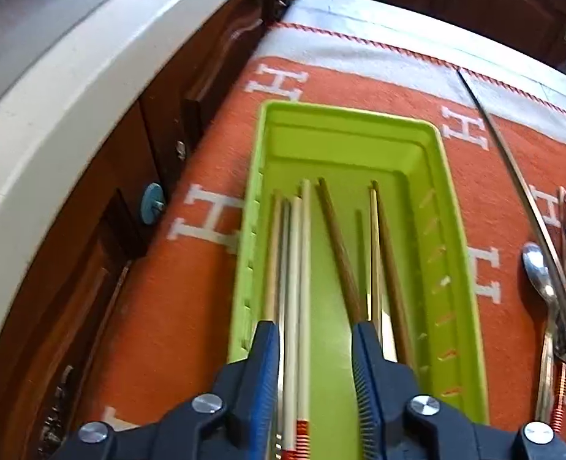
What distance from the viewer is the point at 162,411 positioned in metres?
0.171

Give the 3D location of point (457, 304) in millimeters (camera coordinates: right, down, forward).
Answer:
(90, 38, 178)

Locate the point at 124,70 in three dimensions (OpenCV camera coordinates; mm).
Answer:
(-89, -88, 182)

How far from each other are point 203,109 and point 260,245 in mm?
214

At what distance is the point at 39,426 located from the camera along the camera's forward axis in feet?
0.625

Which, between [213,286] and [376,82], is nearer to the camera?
[213,286]

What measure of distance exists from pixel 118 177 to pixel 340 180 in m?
0.158

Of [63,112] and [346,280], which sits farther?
[346,280]

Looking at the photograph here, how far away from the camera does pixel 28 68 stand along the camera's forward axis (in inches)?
6.45

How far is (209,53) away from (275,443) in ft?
1.124

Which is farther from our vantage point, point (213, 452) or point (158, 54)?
point (158, 54)

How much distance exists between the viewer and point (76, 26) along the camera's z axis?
18.9 centimetres

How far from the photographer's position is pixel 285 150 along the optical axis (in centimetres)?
25.6

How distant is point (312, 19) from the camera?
0.393 m

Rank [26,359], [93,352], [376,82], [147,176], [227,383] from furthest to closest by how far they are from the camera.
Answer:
[376,82] → [147,176] → [93,352] → [26,359] → [227,383]

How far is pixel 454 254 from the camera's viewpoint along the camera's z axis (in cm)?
18.9

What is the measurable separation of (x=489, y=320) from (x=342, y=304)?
99 millimetres

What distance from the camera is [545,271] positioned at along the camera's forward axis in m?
0.222

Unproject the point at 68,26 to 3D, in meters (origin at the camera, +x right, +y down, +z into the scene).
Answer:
(-0.136, -0.127, 0.182)

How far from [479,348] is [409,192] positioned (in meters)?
0.130

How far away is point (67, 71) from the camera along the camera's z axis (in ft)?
0.533

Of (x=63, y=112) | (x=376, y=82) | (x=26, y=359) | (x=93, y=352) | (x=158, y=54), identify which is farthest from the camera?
(x=376, y=82)

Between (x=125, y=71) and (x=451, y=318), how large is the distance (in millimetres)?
222
